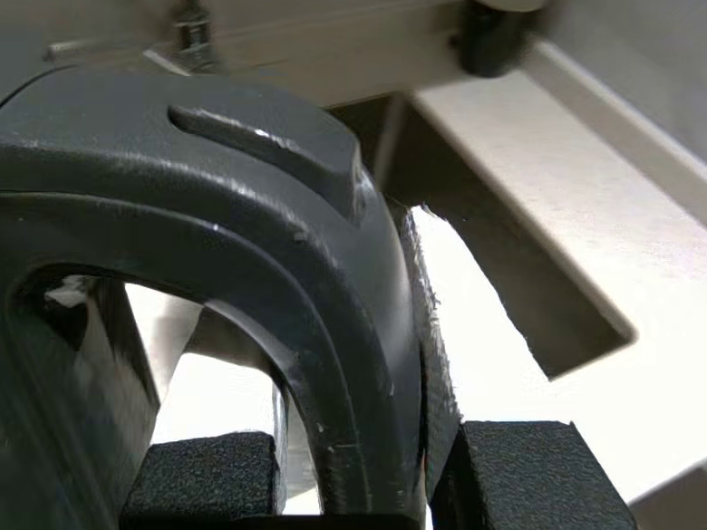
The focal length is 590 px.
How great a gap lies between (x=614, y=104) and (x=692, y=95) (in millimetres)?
83

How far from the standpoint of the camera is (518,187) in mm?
652

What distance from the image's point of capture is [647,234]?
62.8cm

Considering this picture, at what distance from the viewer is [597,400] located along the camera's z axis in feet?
1.623

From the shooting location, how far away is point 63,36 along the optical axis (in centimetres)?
58.2

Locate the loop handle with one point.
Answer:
[288,293]

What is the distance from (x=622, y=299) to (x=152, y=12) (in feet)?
1.805

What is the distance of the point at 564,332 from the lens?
2.016ft

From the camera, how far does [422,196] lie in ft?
2.499

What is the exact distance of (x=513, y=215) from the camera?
0.635 meters

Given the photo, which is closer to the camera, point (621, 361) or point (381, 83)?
point (621, 361)

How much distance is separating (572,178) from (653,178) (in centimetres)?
8.4

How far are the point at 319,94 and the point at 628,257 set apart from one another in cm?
38.3

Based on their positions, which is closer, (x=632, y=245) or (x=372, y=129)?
(x=632, y=245)

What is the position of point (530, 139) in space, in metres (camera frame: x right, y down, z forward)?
(0.202, -0.144, 0.708)

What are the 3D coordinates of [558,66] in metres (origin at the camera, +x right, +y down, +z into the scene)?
(0.244, -0.239, 0.740)

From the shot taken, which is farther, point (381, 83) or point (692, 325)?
point (381, 83)

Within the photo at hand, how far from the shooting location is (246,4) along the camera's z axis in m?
0.666
